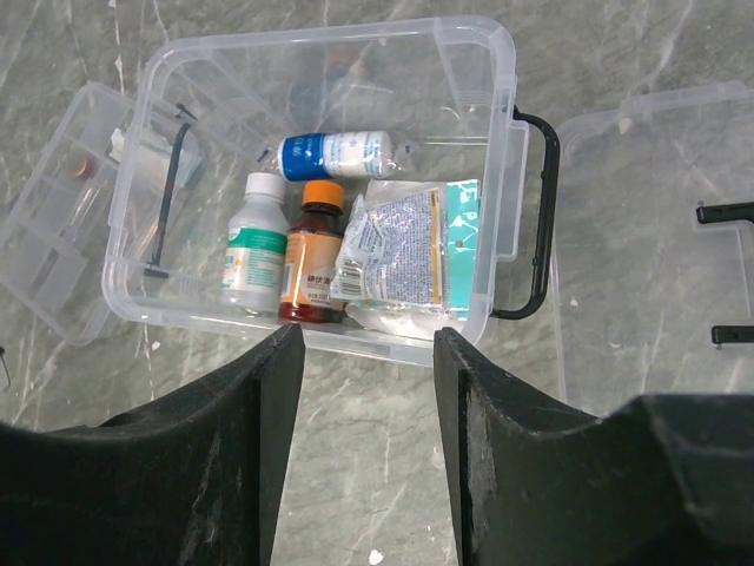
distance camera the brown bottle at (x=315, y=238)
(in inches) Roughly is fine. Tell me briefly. The distance between the lens and the brown bottle at (x=315, y=238) is 12 in.
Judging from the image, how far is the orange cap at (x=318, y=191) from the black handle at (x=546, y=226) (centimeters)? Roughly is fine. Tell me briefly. Straight-line distance, the orange cap at (x=318, y=191) to the black handle at (x=546, y=226): 16 cm.
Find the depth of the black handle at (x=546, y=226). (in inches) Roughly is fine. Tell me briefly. The range from the camera to the black handle at (x=546, y=226) is 10 in.
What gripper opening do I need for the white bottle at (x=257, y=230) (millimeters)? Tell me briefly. The white bottle at (x=257, y=230) is approximately 40 mm in width.
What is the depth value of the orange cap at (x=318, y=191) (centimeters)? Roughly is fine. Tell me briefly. Measured from the camera, the orange cap at (x=318, y=191) is 32 cm away.
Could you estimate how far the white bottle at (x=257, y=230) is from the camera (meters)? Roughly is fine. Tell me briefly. The depth of the white bottle at (x=257, y=230) is 0.33 m.
